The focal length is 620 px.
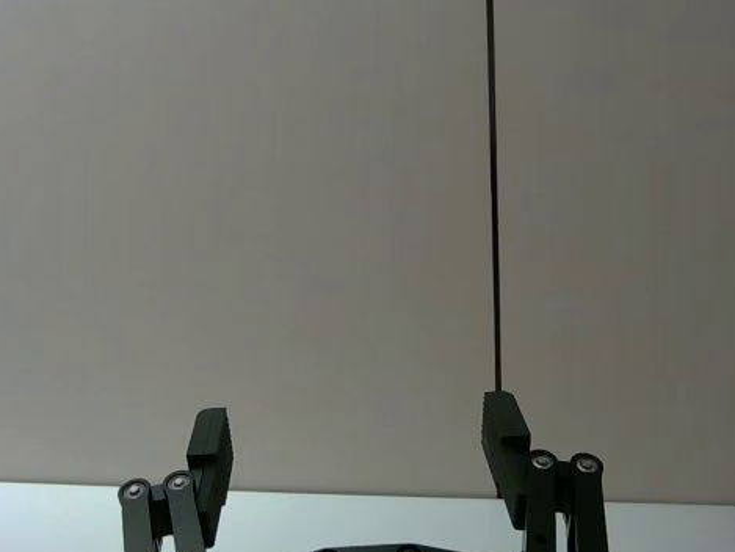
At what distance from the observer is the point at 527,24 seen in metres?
0.362

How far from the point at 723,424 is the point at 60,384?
0.514m

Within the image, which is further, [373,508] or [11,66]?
[373,508]

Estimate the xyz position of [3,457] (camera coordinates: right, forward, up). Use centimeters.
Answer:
(-33.2, 55.6, -16.5)

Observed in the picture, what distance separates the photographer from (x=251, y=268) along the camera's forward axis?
45.0cm

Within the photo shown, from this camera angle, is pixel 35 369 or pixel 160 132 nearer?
pixel 160 132

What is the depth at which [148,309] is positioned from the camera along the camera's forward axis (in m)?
0.475

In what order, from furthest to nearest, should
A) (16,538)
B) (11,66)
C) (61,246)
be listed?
(16,538)
(61,246)
(11,66)

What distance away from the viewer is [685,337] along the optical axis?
0.426m

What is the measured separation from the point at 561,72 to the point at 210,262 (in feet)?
0.891

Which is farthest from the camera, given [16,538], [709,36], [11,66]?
[16,538]

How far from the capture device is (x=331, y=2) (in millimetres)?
371

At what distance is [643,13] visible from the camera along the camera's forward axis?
351mm

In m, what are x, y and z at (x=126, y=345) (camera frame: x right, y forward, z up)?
(-0.194, 0.491, -0.056)

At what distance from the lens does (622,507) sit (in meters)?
0.488

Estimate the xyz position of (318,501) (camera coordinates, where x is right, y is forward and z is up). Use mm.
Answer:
(-41, 520, -185)

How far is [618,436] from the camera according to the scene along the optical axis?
463 mm

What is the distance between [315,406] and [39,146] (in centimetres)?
28.4

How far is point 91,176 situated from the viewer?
43.6 centimetres

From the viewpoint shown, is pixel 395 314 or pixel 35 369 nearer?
pixel 395 314

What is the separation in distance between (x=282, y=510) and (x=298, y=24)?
0.377m

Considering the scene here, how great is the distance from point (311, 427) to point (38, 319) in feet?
0.781

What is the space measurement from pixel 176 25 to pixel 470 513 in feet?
1.370
